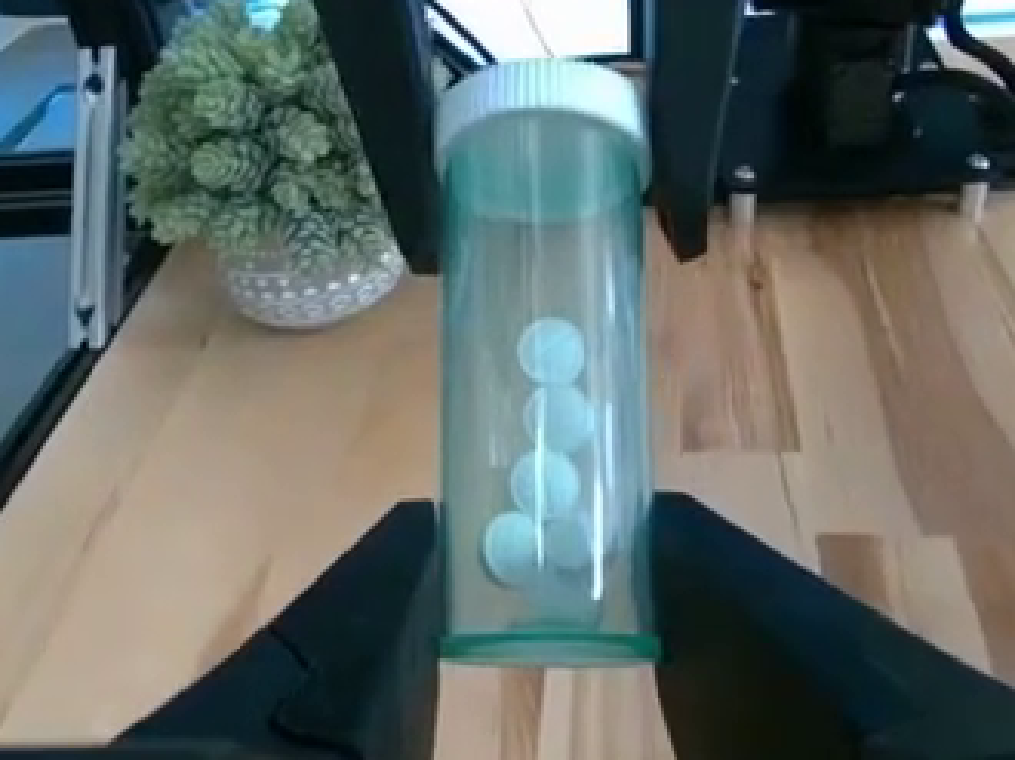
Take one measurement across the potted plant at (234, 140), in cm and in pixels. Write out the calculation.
True span ≈ 13.8 cm
Endpoints: (192, 17), (298, 326)
Apparent span = √((298 − 192)² + (326 − 17)²) = 327 px
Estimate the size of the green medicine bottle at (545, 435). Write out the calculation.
True span ≈ 6.6 cm
Endpoints: (539, 62), (550, 662)
Apparent span = √((550 − 539)² + (662 − 62)²) = 600 px
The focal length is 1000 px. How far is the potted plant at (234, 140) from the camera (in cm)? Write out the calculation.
Depth = focal length × true span / apparent span = 1000 × 13.8 / 327 = 42.2 cm
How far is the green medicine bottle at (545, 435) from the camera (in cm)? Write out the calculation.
Depth = focal length × true span / apparent span = 1000 × 6.6 / 600 = 11.0 cm
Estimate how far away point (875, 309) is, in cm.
42.9
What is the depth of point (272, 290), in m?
0.443
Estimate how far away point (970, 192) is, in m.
0.467
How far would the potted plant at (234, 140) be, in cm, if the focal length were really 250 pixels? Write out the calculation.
Depth = focal length × true span / apparent span = 250 × 13.8 / 327 = 10.6 cm
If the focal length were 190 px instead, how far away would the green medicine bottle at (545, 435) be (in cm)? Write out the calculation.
Depth = focal length × true span / apparent span = 190 × 6.6 / 600 = 2.1 cm
